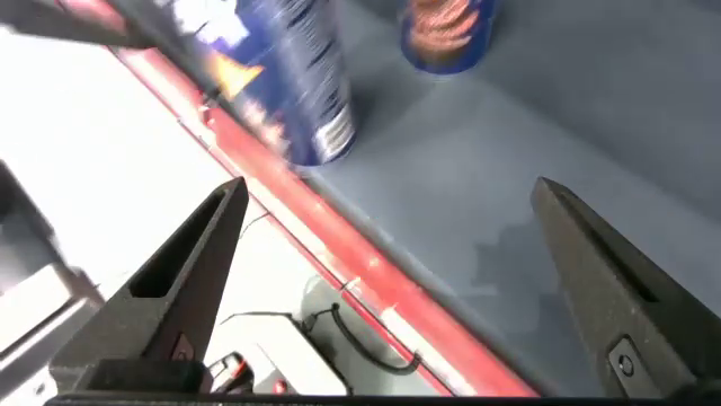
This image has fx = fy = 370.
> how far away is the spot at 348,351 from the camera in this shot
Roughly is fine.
Around 41 inches.
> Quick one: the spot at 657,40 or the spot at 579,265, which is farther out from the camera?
The spot at 657,40 is further away.
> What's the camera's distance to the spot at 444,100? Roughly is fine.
Close to 10 inches.
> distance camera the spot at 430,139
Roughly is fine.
The depth is 10 inches.
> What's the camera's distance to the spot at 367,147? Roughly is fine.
The camera is 10 inches from the spot at 367,147.
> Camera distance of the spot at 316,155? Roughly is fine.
9 inches, roughly.
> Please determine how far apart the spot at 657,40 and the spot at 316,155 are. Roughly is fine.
The distance is about 10 inches.
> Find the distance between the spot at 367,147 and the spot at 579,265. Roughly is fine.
approx 7 inches
